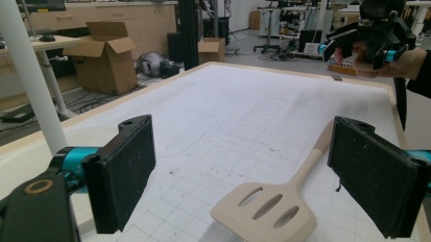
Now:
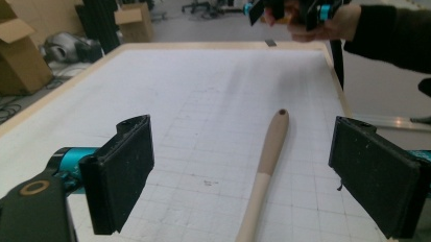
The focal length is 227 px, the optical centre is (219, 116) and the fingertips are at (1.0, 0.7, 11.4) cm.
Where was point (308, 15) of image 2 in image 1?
[376, 56]
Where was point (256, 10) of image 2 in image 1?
[329, 50]
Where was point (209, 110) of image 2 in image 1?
[277, 110]
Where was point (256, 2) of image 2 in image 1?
[330, 43]
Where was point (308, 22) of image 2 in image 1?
[375, 62]
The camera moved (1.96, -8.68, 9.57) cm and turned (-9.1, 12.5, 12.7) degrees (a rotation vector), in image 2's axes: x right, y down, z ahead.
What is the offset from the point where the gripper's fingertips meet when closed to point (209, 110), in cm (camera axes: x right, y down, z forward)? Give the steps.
Match in image 1: (277, 110)
Lens distortion: small
Corrected for the turn = (277, 110) rotated by (9.1, -12.5, -12.7) degrees = (221, 67)
Disparity in y = 67 - 110 = -43 px
Pixels from centre = 67 - 116 = -49 px
Depth = (focal length * move down - pixels from centre * move ahead) / disparity = (227 * (-8.68) - (-49) * 9.57) / (-43) = (-1970.36 - (-468.93)) / (-43) = -1501.43 / (-43) = 34.9 cm
Right of the camera = (x - centre x) * depth / focal length = (209 - 219) * 34.9 / 227 = -1.5 cm
Down from the camera = (y - centre y) * depth / focal length = (110 - 116) * 34.9 / 227 = -0.9 cm
Offset = (right, down, depth) - fingertips = (-1.5, -0.9, 34.9) - (1.0, 0.7, 11.4) = (-2.5, -1.6, 23.5) cm
Between the fingers? no
